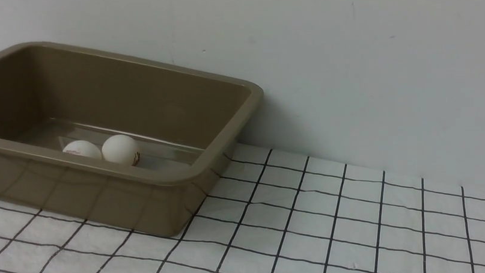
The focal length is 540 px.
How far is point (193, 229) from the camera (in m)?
0.56
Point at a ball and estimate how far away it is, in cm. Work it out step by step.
Position in the image: (120, 145)
Opposite edges: (103, 146), (139, 152)
Size in pixels = sqrt((139 - 103)^2 + (152 - 146)^2) = 36 px
Actual size: about 3.9 cm
Distance from the camera = focal length * actual size / size in pixels = 540 * 3.9 / 36 = 58.5 cm
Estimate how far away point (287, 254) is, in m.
0.54
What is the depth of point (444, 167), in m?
0.67
